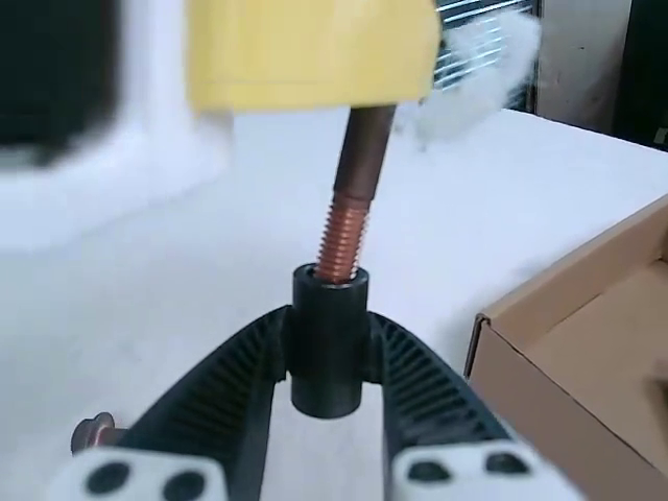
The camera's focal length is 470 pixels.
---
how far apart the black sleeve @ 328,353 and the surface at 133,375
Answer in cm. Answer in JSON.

{"result_cm": 14.8}

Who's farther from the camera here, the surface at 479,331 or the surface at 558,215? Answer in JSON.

{"result": "surface at 558,215"}

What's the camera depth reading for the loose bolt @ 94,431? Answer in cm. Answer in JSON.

{"result_cm": 18.5}

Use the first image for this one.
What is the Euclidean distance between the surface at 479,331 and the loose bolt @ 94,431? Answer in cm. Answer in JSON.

{"result_cm": 15.8}

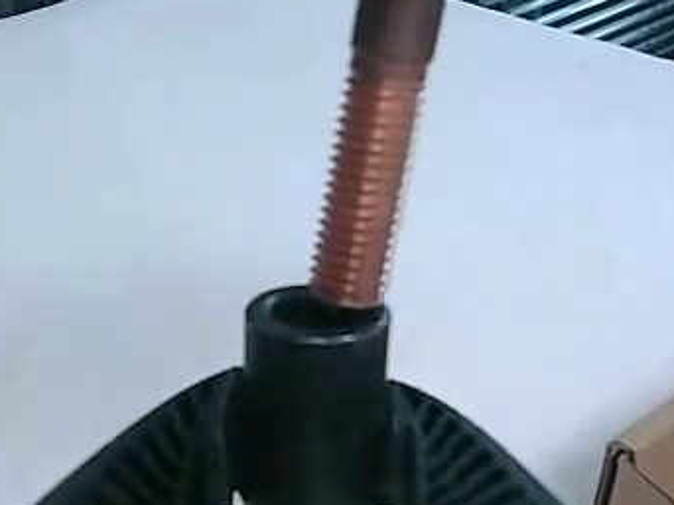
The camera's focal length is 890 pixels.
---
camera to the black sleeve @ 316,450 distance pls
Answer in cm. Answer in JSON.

{"result_cm": 11.9}

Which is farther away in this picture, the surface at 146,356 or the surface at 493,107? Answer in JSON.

{"result": "surface at 493,107"}

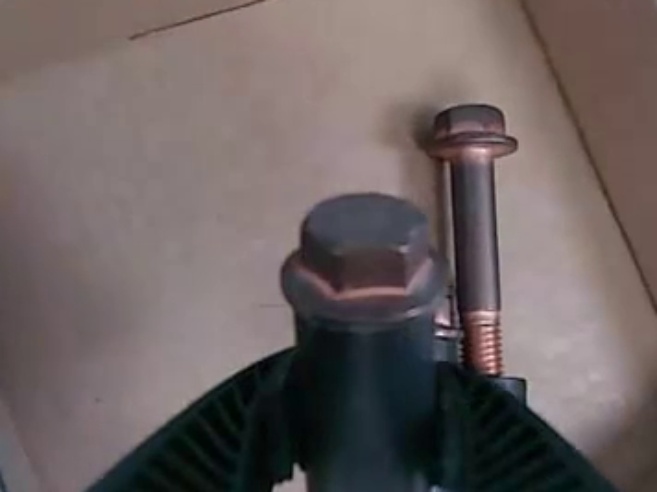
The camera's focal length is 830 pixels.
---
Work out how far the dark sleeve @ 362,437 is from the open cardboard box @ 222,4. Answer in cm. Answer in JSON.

{"result_cm": 10.7}

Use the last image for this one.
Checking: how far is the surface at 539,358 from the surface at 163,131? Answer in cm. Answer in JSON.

{"result_cm": 10.5}

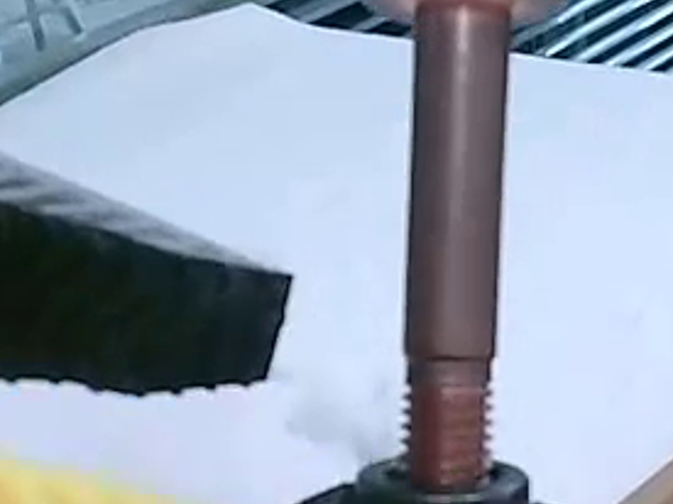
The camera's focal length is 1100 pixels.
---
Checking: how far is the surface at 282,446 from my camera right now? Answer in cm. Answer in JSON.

{"result_cm": 32.9}

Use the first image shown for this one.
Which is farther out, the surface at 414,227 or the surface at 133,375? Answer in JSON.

{"result": "surface at 414,227"}

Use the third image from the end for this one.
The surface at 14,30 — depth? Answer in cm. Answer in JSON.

{"result_cm": 53.5}

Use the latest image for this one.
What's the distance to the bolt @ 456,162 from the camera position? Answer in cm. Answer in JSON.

{"result_cm": 11.6}

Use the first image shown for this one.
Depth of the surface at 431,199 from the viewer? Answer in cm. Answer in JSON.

{"result_cm": 34.4}

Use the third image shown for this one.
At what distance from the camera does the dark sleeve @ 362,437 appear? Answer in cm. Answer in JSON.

{"result_cm": 11.8}

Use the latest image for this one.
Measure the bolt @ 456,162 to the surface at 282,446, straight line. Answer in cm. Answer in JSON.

{"result_cm": 22.5}

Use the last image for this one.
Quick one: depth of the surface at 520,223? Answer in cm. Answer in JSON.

{"result_cm": 43.0}

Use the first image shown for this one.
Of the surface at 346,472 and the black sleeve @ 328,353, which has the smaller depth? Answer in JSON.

{"result": "black sleeve @ 328,353"}

